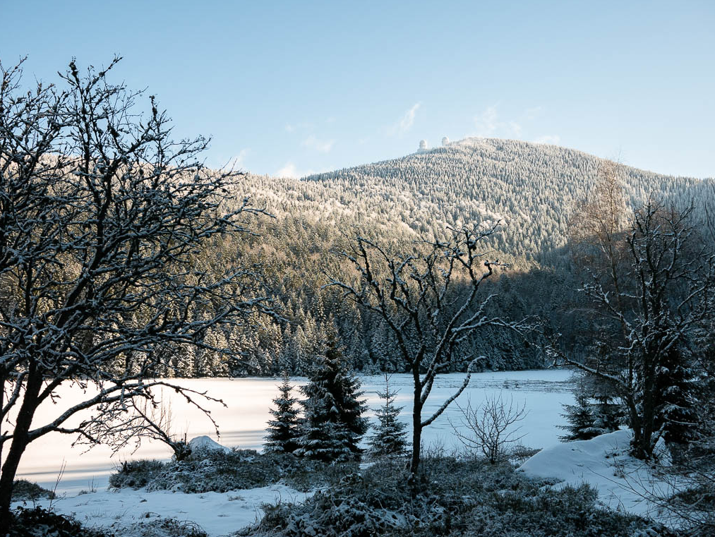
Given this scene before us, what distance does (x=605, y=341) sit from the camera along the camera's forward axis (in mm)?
12275

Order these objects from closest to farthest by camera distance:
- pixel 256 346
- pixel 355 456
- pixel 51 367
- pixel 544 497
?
pixel 51 367
pixel 544 497
pixel 355 456
pixel 256 346

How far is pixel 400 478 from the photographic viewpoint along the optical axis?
6519mm

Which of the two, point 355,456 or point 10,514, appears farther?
point 355,456

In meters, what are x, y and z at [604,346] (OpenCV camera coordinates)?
(5.82, 1.83, 10.00)

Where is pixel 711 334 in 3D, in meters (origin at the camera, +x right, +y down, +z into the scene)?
(6.72, 1.25, 8.05)

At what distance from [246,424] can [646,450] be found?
2286 cm

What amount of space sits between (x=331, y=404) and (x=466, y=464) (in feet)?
22.1

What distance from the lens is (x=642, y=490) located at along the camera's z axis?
6.61 meters

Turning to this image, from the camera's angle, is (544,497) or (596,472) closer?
(544,497)

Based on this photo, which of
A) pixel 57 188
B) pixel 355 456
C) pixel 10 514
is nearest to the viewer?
pixel 10 514

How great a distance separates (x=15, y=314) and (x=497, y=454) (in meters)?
11.9

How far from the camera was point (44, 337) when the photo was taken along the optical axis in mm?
3928

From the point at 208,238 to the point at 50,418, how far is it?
2827 cm

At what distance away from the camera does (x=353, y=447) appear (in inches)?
631

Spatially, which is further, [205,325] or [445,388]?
[445,388]

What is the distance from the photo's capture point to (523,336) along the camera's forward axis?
6203 mm

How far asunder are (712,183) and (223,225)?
6.95 metres

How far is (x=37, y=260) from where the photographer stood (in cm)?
488

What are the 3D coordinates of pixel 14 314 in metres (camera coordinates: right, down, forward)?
(-4.30, 0.58, 5.33)

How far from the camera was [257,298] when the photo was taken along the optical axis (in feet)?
16.6

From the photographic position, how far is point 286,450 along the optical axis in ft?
53.9

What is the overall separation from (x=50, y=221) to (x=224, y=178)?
1983 mm
